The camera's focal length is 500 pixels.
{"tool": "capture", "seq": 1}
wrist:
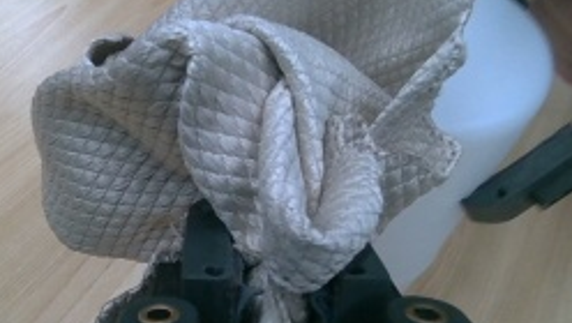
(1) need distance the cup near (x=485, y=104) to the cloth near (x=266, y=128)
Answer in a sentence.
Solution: The Euclidean distance from the cup near (x=485, y=104) to the cloth near (x=266, y=128) measures 8.5 centimetres.
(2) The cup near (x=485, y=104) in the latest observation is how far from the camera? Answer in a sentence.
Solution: Along the camera's viewing axis, the cup near (x=485, y=104) in the latest observation is 15.1 centimetres out.
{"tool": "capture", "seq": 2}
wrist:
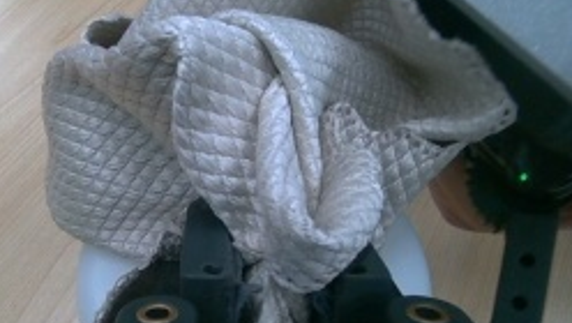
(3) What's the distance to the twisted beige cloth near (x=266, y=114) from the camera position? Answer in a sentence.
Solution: From the lens, the twisted beige cloth near (x=266, y=114) is about 9.3 centimetres away.
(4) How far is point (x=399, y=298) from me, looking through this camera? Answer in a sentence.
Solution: Seen from the camera, point (x=399, y=298) lies at a depth of 7.8 centimetres.
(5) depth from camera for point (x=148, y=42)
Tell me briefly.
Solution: In camera coordinates, point (x=148, y=42) has a depth of 9.0 centimetres.
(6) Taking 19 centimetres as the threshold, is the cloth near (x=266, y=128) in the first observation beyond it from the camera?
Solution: no
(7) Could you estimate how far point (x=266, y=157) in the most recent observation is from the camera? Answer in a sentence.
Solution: The camera is separated from point (x=266, y=157) in the most recent observation by 8.9 centimetres.
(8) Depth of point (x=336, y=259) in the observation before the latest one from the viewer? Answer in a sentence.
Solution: Point (x=336, y=259) in the observation before the latest one is at a depth of 8.1 centimetres.
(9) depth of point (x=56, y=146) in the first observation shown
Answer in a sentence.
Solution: The camera depth at point (x=56, y=146) in the first observation shown is 10.1 centimetres.
